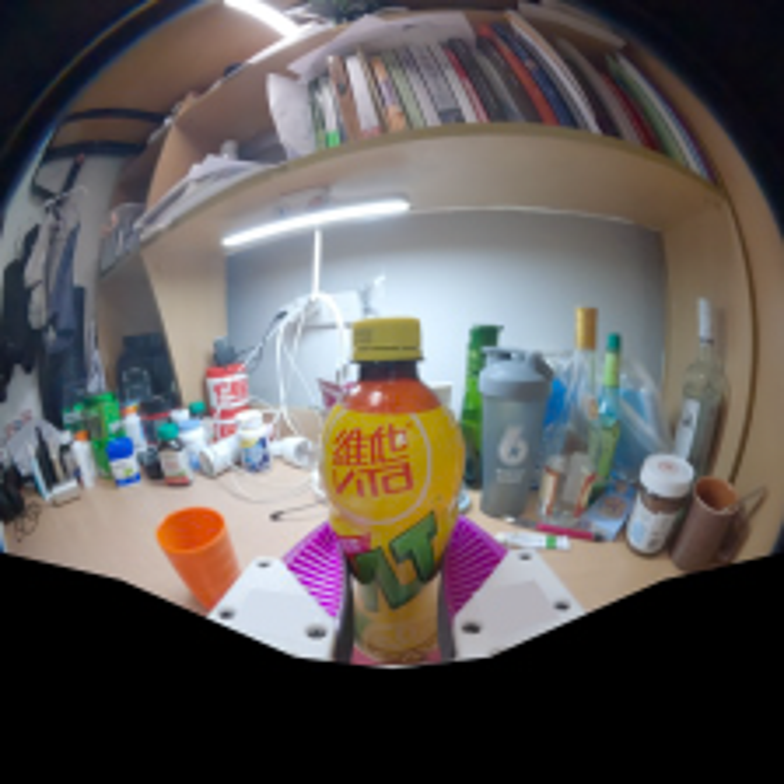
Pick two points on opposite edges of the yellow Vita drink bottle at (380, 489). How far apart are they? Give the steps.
Actual size ≈ 4.8 cm
Edge pixels: (322, 484), (458, 496)
Size in the image = √((458 - 322)² + (496 - 484)²) = 137 px
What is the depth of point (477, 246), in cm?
58.3
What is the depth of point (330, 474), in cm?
9.9
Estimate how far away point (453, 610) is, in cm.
6.7
